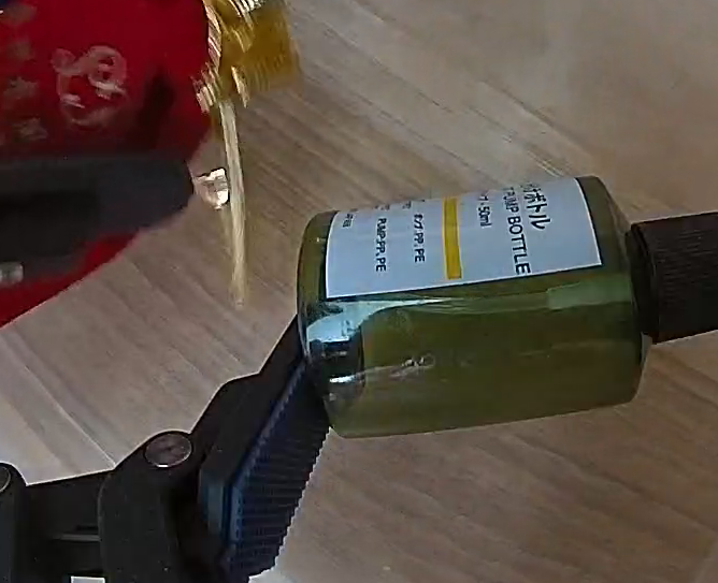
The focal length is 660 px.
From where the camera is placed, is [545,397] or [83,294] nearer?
[545,397]

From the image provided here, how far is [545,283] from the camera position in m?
0.093

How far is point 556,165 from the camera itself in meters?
0.162

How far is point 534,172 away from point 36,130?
0.118 meters

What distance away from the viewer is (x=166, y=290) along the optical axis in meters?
0.164

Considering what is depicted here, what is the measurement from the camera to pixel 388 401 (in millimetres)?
103

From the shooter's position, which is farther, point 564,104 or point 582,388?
point 564,104

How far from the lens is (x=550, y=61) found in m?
0.141

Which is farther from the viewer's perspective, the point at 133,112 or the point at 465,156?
the point at 465,156

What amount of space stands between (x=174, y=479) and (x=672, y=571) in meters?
0.121

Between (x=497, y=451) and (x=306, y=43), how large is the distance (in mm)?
118

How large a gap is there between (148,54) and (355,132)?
0.231 feet

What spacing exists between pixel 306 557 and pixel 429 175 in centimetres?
9.9

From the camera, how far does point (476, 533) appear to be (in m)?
0.147

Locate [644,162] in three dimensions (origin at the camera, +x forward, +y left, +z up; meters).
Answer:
(0.146, -0.068, 0.030)

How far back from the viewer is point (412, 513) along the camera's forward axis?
0.489 ft

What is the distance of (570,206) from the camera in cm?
9.7

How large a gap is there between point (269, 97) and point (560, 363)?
0.114 m

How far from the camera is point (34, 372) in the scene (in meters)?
0.162

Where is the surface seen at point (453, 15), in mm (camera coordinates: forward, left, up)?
(159, -23, 71)

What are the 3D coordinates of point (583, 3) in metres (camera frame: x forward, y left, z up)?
(0.116, -0.043, 0.056)
